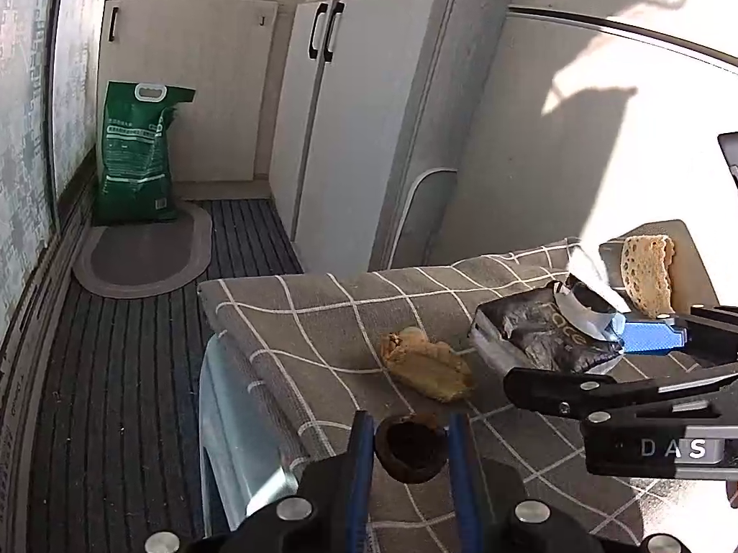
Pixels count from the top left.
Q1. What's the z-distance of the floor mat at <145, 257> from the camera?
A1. 98.3 centimetres

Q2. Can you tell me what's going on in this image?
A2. A gripper holds a small dark brown object over a grey checked cloth with a few odds and ends on it, in a narrow room with pale cupboards and a green bag at the back.

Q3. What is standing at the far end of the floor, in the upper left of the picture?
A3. It is a green bag with a white carry handle at the top.

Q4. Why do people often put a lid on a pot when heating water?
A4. A lid keeps heat and steam in, so the water boils sooner.

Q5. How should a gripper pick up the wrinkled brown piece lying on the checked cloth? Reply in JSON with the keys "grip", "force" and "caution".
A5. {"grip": "close the jaws across its narrower middle", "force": "light", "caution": "it may be brittle, so avoid squeezing hard or catching the cloth"}

